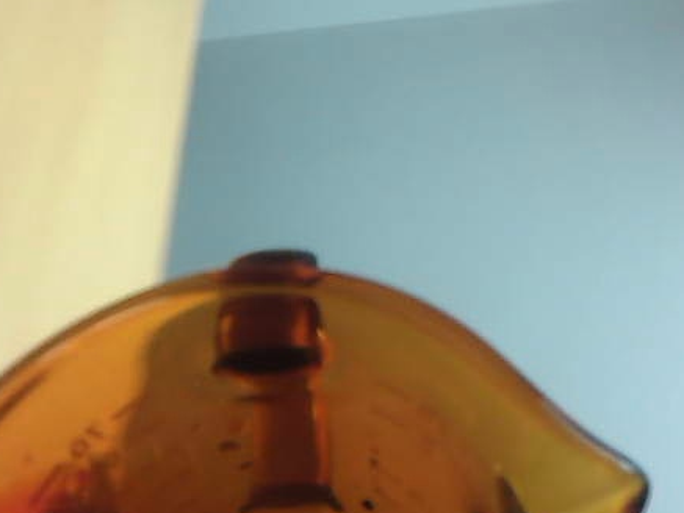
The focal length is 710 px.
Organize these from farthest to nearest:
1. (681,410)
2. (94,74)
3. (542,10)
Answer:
1. (542,10)
2. (681,410)
3. (94,74)

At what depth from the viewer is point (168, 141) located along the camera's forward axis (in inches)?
30.81

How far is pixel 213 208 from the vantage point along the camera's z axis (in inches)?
88.57

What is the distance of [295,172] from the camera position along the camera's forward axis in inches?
88.55

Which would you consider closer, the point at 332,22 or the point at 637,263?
the point at 637,263

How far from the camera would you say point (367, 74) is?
2.407 m

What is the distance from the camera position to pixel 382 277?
1.995 meters

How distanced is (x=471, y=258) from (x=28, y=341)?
1.570 meters

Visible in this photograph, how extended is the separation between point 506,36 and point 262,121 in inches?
34.66

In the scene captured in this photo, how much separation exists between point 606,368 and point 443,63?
1.153m

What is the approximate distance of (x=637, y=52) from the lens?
2.228 meters

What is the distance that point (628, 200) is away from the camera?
196.9 cm

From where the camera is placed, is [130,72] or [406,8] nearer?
[130,72]

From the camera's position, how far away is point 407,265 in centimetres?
200.3

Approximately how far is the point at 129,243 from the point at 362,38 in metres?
1.992

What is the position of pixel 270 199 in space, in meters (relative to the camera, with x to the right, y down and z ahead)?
(-0.225, -0.179, 2.219)

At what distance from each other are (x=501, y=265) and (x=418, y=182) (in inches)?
14.81

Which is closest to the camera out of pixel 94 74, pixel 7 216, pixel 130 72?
pixel 7 216

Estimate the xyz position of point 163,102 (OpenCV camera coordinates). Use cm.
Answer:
(-19.6, -17.0, 77.9)

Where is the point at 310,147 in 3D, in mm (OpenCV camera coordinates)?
(-102, -353, 2289)

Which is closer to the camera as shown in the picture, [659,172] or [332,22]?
[659,172]

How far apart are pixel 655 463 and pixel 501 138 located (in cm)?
100.9

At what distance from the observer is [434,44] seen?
2.416m
